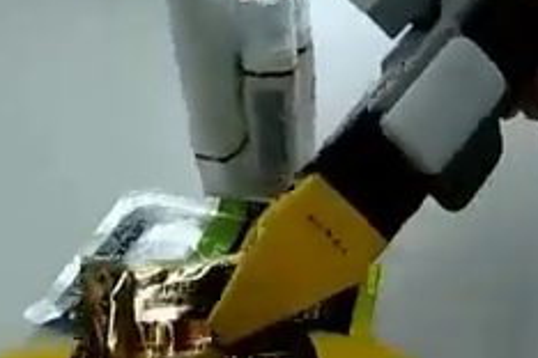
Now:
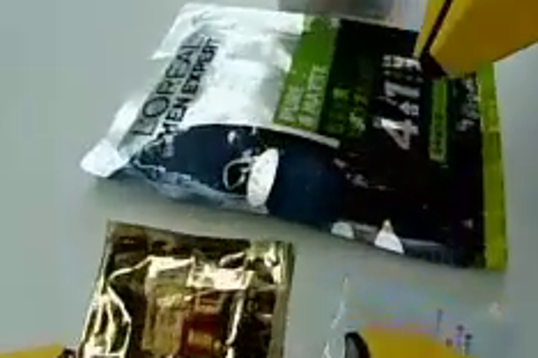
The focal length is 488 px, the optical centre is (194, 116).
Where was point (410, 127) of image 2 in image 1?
hidden
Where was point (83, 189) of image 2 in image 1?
[25, 332]
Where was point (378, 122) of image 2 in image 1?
hidden
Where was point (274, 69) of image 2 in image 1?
[188, 249]
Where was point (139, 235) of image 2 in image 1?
out of view
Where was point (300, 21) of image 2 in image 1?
[214, 206]
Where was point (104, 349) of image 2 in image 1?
out of view
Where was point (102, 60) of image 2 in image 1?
[56, 232]
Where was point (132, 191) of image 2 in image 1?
[60, 337]
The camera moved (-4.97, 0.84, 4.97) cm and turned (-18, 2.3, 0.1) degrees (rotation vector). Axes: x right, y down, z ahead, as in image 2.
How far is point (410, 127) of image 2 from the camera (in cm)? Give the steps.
In image 1: hidden, so can't triangulate
Estimated depth ~ 18.2 cm
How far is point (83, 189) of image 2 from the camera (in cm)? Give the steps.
In image 1: (25, 332)
Lens distortion: too large to triangulate
Estimated depth ~ 18.4 cm
